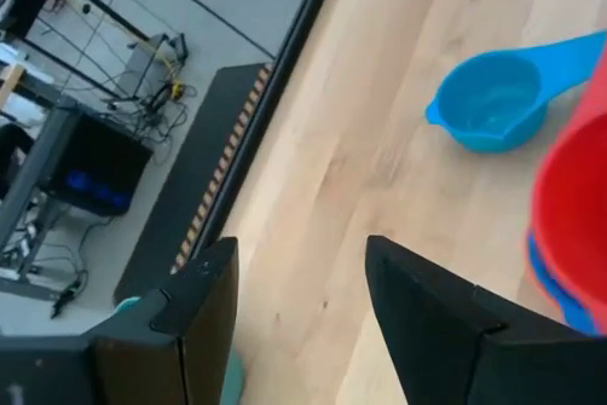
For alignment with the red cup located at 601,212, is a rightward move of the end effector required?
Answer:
Yes
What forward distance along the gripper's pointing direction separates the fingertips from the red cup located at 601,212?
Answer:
2.2 inches
